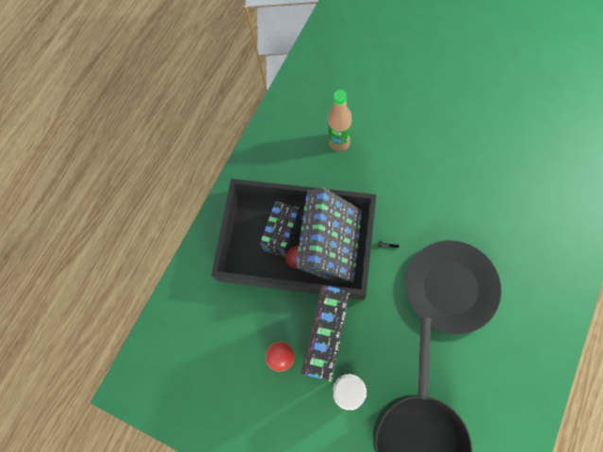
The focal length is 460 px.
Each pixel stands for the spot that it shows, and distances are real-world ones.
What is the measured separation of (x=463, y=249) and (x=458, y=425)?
0.419m

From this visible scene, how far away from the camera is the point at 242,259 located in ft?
4.000

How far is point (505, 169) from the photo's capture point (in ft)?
4.083

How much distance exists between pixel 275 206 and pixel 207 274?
255 mm

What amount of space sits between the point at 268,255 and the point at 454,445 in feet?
2.083

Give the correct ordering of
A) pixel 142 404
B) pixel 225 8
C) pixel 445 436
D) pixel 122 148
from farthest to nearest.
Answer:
pixel 225 8
pixel 122 148
pixel 142 404
pixel 445 436

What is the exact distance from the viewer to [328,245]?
1083mm

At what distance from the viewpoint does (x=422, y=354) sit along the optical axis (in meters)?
0.995

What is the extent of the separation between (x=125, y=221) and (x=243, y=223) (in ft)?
4.012

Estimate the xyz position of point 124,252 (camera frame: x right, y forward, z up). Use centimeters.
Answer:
(-83.3, 221.1, -12.7)

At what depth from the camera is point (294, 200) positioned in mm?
1259

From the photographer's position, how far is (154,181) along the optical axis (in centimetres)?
231.2

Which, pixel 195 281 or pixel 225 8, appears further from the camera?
pixel 225 8

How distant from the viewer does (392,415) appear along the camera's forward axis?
107.8 cm

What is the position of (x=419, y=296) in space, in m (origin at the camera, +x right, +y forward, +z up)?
(0.297, 1.150, -0.176)

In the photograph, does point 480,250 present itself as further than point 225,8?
No

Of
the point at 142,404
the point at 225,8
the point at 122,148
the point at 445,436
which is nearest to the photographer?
the point at 445,436

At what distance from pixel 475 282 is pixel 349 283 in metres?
0.319

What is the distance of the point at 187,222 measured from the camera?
7.330ft

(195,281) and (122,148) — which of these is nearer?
(195,281)

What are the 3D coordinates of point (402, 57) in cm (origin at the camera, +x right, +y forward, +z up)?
(30.3, 137.4, 50.4)

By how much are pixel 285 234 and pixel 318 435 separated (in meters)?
0.483

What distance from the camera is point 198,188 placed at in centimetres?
228.3
